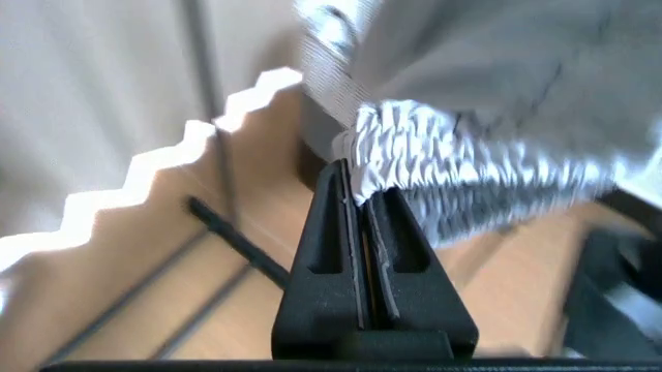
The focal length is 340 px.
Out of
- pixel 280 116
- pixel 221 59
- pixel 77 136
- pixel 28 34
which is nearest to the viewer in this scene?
pixel 28 34

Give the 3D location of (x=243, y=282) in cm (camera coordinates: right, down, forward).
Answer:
(-20.1, 22.2, 78.9)

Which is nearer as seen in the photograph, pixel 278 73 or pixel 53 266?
pixel 53 266

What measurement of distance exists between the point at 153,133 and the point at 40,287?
16.64 inches

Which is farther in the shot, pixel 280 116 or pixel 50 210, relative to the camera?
pixel 280 116

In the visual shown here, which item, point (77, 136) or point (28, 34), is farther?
point (77, 136)

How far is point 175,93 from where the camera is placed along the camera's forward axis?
844mm

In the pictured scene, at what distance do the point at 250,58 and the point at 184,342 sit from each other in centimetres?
77.5

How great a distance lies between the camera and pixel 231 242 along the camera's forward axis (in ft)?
2.689

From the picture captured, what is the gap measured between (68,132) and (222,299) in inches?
18.92

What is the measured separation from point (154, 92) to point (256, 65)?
334 millimetres

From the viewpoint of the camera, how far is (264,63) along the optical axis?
3.434 feet

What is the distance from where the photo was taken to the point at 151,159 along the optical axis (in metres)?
0.904

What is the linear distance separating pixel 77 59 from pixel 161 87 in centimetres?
19.5

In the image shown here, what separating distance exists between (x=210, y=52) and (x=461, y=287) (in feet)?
3.002

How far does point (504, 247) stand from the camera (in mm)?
997

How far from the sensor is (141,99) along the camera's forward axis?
0.776 metres

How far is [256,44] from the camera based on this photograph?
97.5 cm

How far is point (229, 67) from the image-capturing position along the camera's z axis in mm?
940

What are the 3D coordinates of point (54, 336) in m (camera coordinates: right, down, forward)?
(-0.555, 0.299, 0.669)

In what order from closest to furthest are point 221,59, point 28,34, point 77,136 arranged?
point 28,34
point 77,136
point 221,59

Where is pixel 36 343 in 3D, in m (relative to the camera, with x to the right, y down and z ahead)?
(-0.580, 0.308, 0.657)

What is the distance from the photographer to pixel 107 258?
0.774 metres
